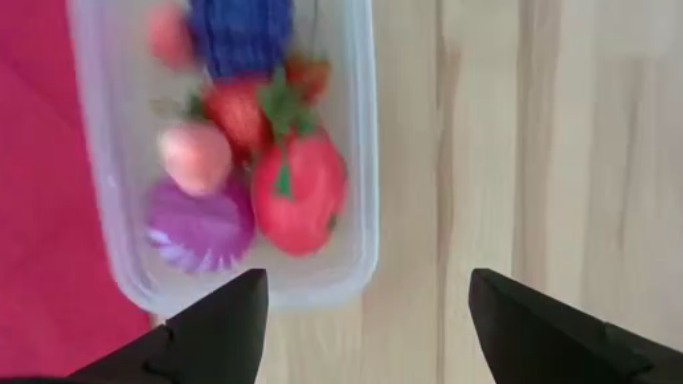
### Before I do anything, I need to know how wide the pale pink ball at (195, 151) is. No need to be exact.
3 centimetres

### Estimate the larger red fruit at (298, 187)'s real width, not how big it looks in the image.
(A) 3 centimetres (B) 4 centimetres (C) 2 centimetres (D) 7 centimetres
B

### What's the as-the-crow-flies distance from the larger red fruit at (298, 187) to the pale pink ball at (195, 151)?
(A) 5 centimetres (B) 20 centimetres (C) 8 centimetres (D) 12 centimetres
A

